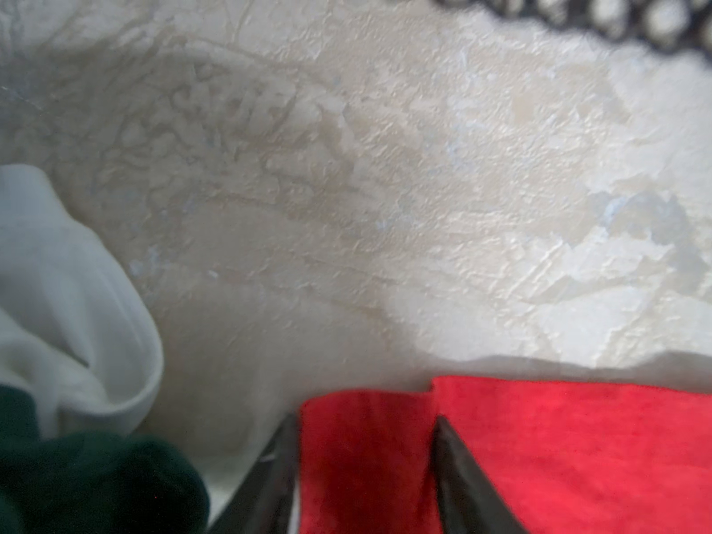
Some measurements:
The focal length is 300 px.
Prompt: Check: the red cloth at <601, 454> nearer than 42 mm to camera?
Response: No

Prompt: At what distance from the camera does the spot at pixel <453, 78> appear (mm)?
Response: 104 mm

Prompt: What's the distance to the spot at pixel <230, 212> from the camera position (mm)?
Response: 103 mm

